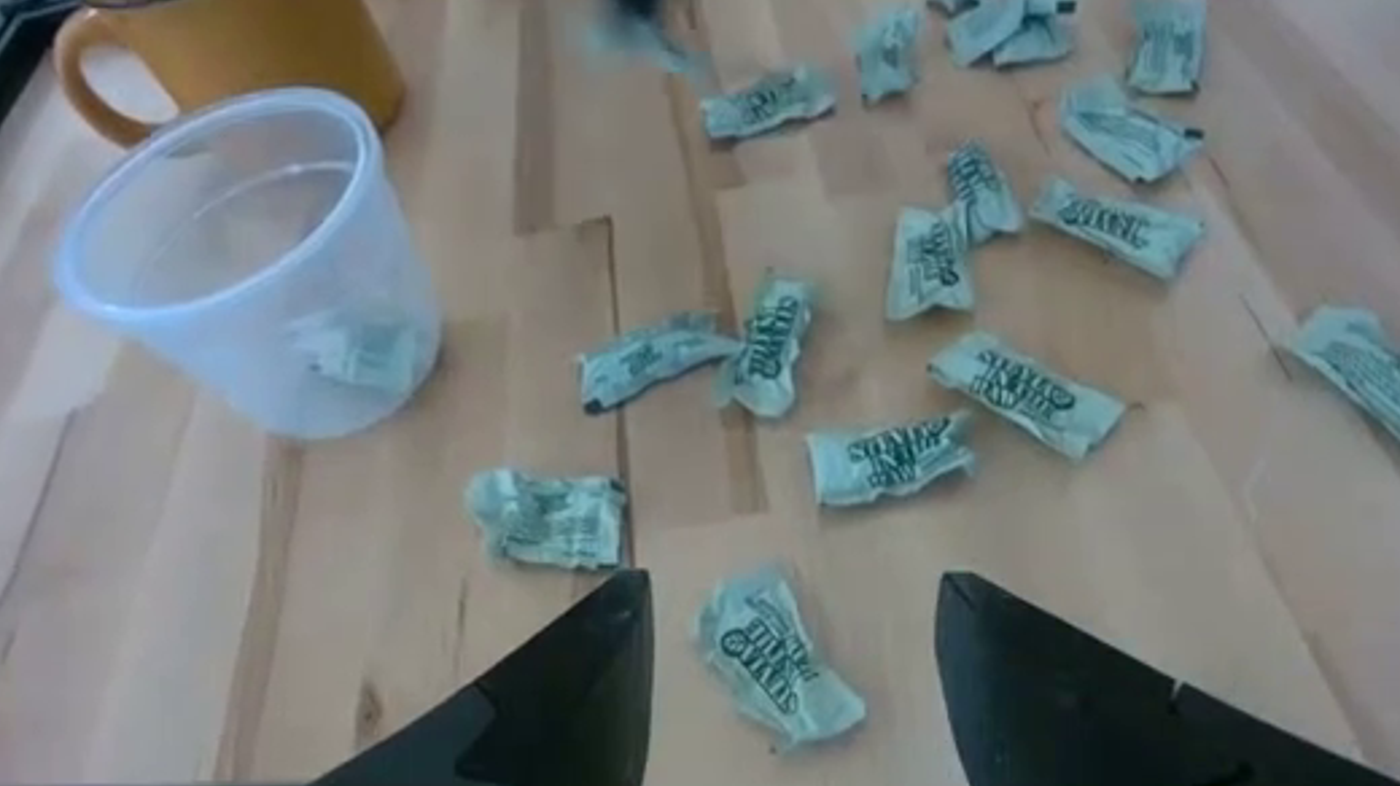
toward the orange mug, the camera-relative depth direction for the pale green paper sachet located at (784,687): farther
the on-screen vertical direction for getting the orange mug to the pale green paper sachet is down
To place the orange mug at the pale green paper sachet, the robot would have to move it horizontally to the right in the image.
